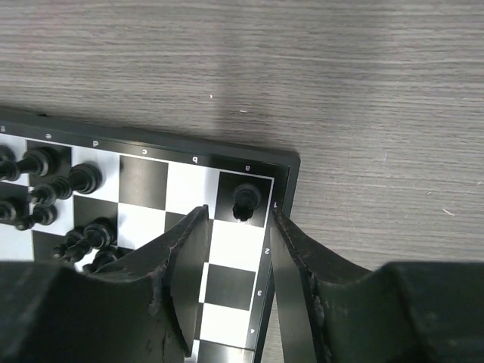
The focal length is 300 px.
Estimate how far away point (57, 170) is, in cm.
18.8
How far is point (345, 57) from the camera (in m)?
0.168
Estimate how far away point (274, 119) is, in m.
0.181
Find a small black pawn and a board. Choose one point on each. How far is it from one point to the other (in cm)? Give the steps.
Small black pawn: at (85, 179), depth ≈ 17.5 cm
Board: at (159, 174), depth ≈ 18.1 cm
Difference in the image plane ≈ 4.3 cm
Depth difference = 18.1 - 17.5 = 0.6 cm
Distance = sqrt(difference in the image plane^2 + depth difference^2) = sqrt(4.3^2 + 0.6^2) = 4.3 cm
